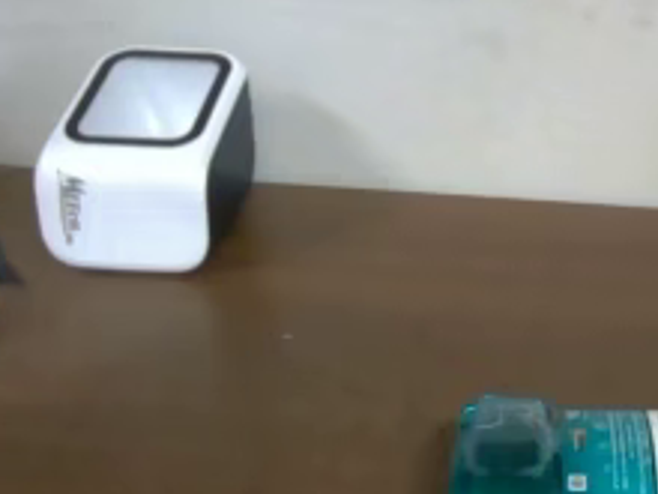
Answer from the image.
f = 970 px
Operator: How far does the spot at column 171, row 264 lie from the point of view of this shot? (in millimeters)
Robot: Looks like 553mm.
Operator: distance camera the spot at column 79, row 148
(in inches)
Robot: 21.8in, roughly.
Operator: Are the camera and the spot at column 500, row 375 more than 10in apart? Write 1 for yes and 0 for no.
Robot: 1
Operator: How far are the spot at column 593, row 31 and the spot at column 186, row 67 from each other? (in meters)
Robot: I get 0.236m.
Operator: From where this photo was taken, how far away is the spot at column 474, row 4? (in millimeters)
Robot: That's 584mm.
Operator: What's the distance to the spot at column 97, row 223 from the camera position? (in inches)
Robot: Around 21.7in.
